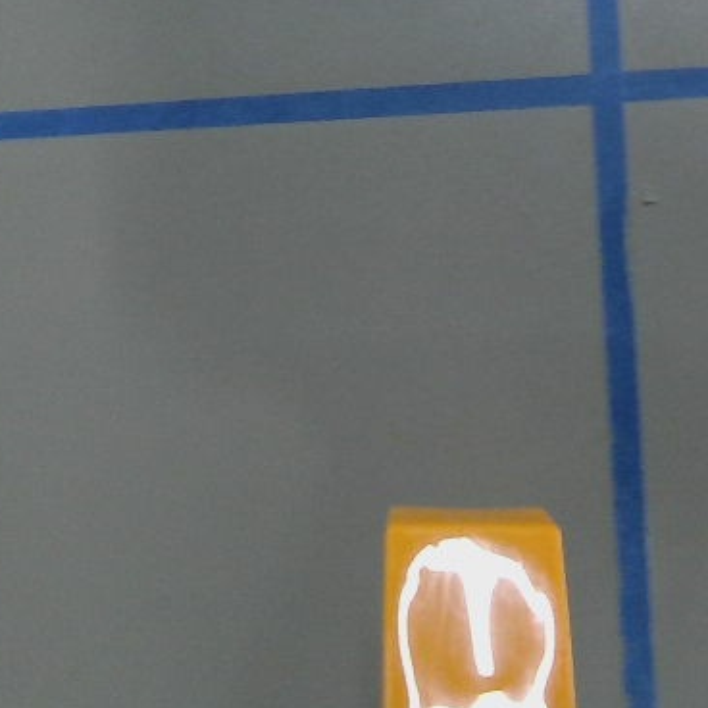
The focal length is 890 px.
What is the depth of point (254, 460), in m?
0.299
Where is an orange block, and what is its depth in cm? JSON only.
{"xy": [476, 603], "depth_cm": 15.4}
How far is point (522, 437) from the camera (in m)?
0.290
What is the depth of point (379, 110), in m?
0.299
